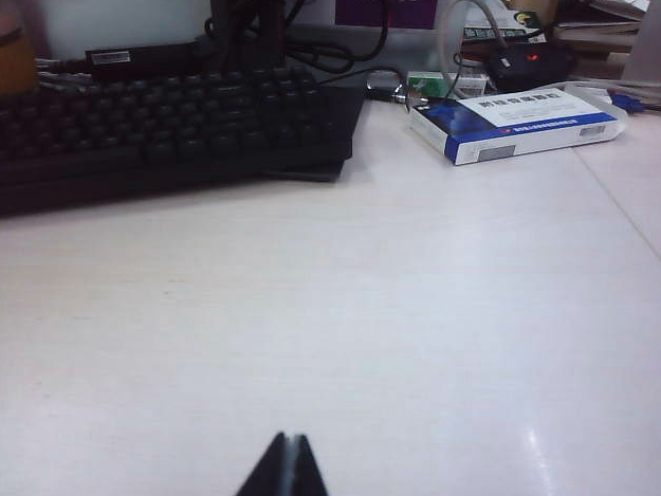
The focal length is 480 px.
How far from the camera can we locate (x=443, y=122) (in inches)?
18.47

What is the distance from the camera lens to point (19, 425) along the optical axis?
23.0 centimetres

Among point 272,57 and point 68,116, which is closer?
point 68,116

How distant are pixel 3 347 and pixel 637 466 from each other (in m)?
0.327

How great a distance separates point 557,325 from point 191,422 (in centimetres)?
21.3

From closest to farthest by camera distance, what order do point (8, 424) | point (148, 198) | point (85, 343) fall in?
point (8, 424), point (85, 343), point (148, 198)

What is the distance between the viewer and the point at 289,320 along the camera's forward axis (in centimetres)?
28.6

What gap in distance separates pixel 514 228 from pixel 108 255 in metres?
0.295

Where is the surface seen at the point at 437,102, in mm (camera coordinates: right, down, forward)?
(114, -156, 513)

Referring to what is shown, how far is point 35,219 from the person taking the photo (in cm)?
36.5

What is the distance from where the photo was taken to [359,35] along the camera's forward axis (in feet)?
1.803

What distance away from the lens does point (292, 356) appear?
0.265 m

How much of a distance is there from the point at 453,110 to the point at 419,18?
125mm

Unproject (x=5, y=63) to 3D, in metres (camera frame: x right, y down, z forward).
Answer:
(-0.314, -0.178, 0.469)

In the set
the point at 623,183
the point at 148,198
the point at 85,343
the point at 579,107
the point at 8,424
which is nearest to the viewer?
the point at 8,424

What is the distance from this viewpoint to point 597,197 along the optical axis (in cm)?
40.6

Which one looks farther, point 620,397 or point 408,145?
point 408,145

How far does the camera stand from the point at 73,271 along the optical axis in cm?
31.9

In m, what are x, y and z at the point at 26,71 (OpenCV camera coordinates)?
(-0.314, -0.183, 0.504)

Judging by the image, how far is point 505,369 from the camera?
0.852 feet

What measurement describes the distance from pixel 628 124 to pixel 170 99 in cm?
48.6

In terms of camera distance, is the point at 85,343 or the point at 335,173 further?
the point at 335,173

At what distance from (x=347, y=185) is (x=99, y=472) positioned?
27.8 centimetres
